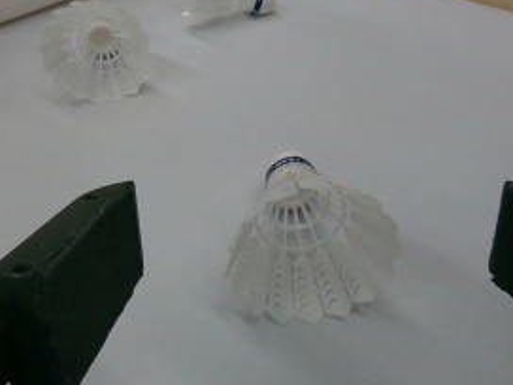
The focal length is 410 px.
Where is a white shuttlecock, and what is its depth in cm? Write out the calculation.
Pixel: (95, 46)
Opposite edges: (94, 0), (94, 100)
Apparent span = 100 - 0 = 100 px
Real span ≈ 6.2 cm
Depth = focal length × real span / apparent span = 410 × 6.2 / 100 = 25.4 cm
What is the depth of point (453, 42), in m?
0.337
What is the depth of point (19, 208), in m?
0.202
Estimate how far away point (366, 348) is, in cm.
15.6
